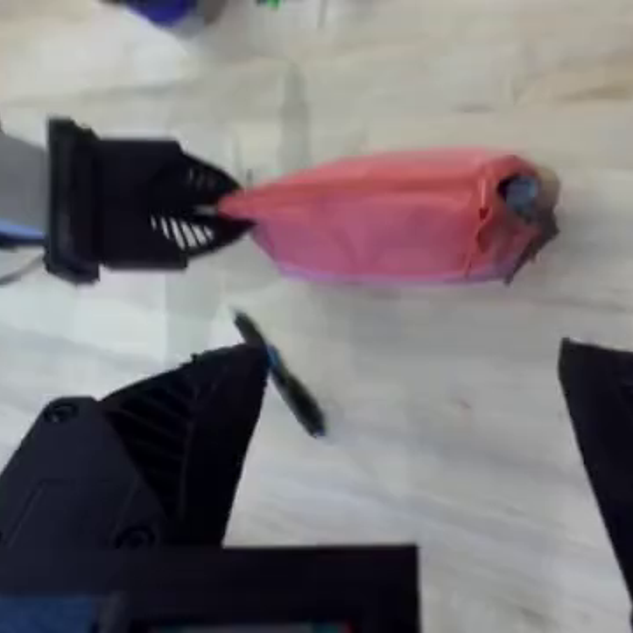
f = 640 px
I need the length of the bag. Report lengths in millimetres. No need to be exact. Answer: 226 millimetres
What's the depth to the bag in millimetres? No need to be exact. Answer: 388 millimetres
